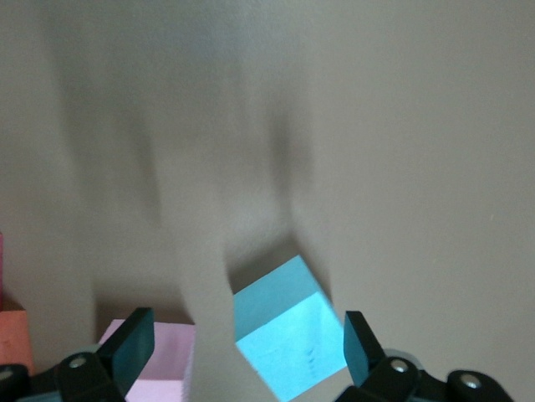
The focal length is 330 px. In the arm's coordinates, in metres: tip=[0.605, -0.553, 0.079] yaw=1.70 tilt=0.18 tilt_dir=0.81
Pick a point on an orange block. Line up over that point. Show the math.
Orange block: pixel (15, 347)
Spot straight below the gripper: (244, 261)
Gap right in the picture: about -0.165 m
Gap up in the picture: about -0.050 m
Picture right, in the arm's axes = (cos(yaw), sin(yaw)) = (cos(1.70), sin(1.70)) = (-0.129, 0.992)
Picture up, in the arm's axes = (-sin(yaw), cos(yaw)) = (-0.992, -0.129)
Move = gap right * picture right + gap up * picture up = -0.165 * (-0.129, 0.992) + (-0.050) * (-0.992, -0.129) = (0.071, -0.157) m
Target = tip + move = (0.605, -0.553) + (0.071, -0.157) = (0.676, -0.710) m
Distance to move = sqrt(0.071^2 + (-0.157)^2) = 0.172 m
Lined up to begin with (within 0.02 m)? 0.172 >= 0.02, so no
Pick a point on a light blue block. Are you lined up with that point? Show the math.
Light blue block: pixel (288, 327)
Spot straight below the gripper: (244, 261)
Gap right in the picture: about 0.026 m
Gap up in the picture: about -0.020 m
Picture right, in the arm's axes = (cos(yaw), sin(yaw)) = (cos(1.70), sin(1.70)) = (-0.129, 0.992)
Picture up, in the arm's axes = (-sin(yaw), cos(yaw)) = (-0.992, -0.129)
Move = gap right * picture right + gap up * picture up = 0.026 * (-0.129, 0.992) + (-0.020) * (-0.992, -0.129) = (0.016, 0.028) m
Target = tip + move = (0.605, -0.553) + (0.016, 0.028) = (0.621, -0.525) m
Distance to move = sqrt(0.016^2 + 0.028^2) = 0.032 m
Lined up (within 0.02 m)? 0.032 >= 0.02, so no
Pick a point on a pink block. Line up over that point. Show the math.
Pink block: pixel (164, 380)
Spot straight below the gripper: (244, 261)
Gap right in the picture: about -0.052 m
Gap up in the picture: about -0.052 m
Picture right, in the arm's axes = (cos(yaw), sin(yaw)) = (cos(1.70), sin(1.70)) = (-0.129, 0.992)
Picture up, in the arm's axes = (-sin(yaw), cos(yaw)) = (-0.992, -0.129)
Move = gap right * picture right + gap up * picture up = -0.052 * (-0.129, 0.992) + (-0.052) * (-0.992, -0.129) = (0.058, -0.045) m
Target = tip + move = (0.605, -0.553) + (0.058, -0.045) = (0.663, -0.598) m
Distance to move = sqrt(0.058^2 + (-0.045)^2) = 0.073 m
Lined up to begin with (within 0.02 m)? 0.073 >= 0.02, so no
